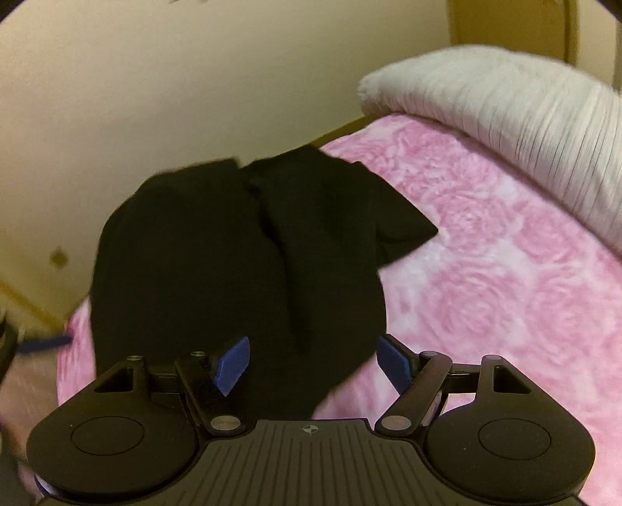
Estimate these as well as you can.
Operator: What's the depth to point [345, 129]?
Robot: 53.0 in
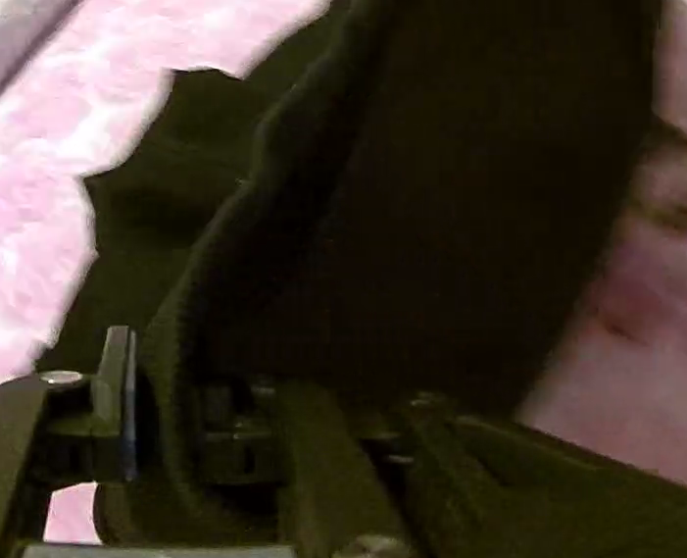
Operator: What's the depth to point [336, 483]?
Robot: 3.2 in
